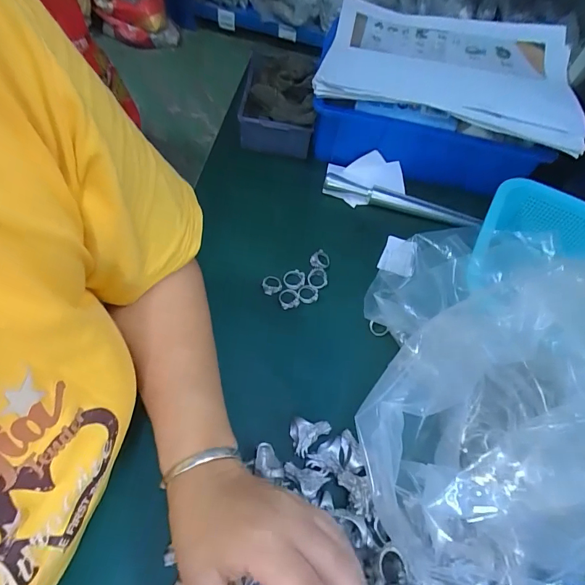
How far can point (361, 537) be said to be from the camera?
29.1 centimetres

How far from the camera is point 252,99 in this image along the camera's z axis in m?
0.552

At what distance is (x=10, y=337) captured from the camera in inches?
6.61

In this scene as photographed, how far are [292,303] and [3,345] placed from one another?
0.285 m

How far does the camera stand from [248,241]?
1.797 ft

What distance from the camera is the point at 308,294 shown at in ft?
1.409

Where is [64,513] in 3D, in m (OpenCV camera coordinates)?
(-0.132, 0.128, 0.223)

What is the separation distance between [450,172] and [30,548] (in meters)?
0.557

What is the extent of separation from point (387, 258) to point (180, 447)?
30.9 centimetres

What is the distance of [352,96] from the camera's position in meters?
0.456

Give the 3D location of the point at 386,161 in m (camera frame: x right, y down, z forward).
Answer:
(0.124, -0.172, 0.520)

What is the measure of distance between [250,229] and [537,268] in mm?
358

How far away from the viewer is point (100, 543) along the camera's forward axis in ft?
0.998

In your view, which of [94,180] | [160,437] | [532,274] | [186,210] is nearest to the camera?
[94,180]

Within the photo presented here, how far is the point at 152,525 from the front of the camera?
306 millimetres

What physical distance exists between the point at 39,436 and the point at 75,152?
14.4 centimetres

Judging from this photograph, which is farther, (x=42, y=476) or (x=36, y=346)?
(x=42, y=476)

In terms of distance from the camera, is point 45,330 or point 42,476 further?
point 42,476

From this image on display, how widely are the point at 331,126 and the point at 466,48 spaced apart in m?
0.201

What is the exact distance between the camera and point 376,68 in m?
0.609

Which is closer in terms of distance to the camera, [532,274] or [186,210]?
[186,210]

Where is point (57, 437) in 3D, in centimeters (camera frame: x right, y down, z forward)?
(-12.7, 7.9, 21.0)

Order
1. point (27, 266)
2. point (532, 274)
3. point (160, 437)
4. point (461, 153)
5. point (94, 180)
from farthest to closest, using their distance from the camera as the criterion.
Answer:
point (461, 153) > point (532, 274) > point (160, 437) > point (94, 180) > point (27, 266)
